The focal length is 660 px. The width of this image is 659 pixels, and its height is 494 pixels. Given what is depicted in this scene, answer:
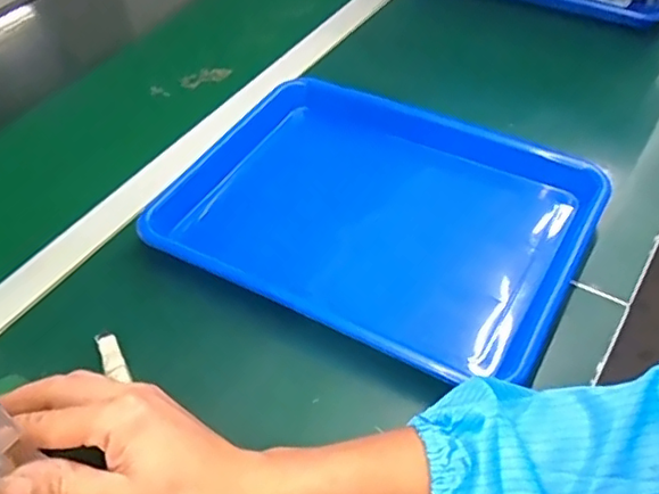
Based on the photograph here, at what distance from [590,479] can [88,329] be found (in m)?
0.37

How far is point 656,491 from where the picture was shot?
0.32 meters

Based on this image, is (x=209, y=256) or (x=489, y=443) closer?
(x=489, y=443)

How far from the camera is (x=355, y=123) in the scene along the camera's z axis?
2.081 ft

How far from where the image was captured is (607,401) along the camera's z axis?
1.122 feet

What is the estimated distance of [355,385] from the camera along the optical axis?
1.487 feet

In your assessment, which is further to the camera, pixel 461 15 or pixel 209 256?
pixel 461 15

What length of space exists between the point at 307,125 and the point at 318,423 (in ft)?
1.01

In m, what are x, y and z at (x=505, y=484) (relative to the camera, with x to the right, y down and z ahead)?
(0.089, 0.120, 0.329)

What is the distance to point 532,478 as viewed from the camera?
1.088 feet

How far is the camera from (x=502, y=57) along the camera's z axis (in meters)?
0.82

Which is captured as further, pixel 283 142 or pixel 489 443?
pixel 283 142

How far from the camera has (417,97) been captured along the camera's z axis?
890 mm

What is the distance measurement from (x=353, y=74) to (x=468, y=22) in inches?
6.46

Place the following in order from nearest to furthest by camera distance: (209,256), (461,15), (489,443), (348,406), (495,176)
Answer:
(489,443)
(348,406)
(209,256)
(495,176)
(461,15)

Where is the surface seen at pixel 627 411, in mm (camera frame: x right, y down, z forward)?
(155, 85, 336)

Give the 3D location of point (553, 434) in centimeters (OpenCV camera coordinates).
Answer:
(11.8, 9.8, 34.2)

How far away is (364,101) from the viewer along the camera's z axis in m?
0.64

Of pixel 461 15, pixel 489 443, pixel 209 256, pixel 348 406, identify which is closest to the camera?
pixel 489 443

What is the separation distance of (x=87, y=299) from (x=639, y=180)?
1.597 ft

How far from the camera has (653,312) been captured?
1326 millimetres

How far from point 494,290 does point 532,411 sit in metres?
0.16

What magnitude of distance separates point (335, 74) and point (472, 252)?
0.44m
